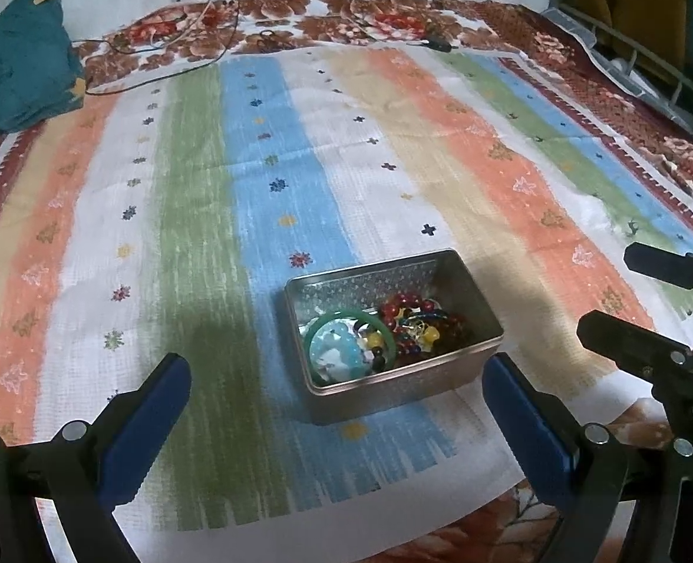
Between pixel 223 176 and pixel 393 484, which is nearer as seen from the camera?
pixel 393 484

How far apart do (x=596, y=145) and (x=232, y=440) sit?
78.1 cm

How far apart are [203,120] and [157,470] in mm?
494

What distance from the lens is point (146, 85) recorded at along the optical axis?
22.70 inches

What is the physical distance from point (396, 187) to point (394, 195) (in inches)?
0.57

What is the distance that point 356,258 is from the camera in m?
0.362

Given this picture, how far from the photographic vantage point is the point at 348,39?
74.2 cm

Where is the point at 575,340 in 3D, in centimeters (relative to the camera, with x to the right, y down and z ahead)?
(22.4, 6.1, 30.2)

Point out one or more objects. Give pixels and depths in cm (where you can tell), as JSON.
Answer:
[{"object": "green bangle", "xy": [330, 325]}, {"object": "striped cloth", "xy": [389, 152], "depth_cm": 46.5}, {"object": "silver metal tin", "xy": [471, 361], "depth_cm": 24.4}, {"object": "teal garment", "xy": [12, 81]}]

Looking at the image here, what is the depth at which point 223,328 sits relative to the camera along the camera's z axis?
29.7 centimetres

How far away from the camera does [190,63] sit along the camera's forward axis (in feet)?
2.101

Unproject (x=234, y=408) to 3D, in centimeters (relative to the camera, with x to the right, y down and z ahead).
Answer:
(-8.5, 9.8, 25.5)

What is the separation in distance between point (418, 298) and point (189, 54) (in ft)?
2.529

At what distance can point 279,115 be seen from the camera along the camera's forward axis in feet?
1.683

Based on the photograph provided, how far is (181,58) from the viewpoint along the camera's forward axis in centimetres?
65.4

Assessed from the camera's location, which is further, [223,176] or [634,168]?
[634,168]

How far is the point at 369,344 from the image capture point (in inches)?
11.82

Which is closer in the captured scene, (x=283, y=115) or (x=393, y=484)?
(x=393, y=484)
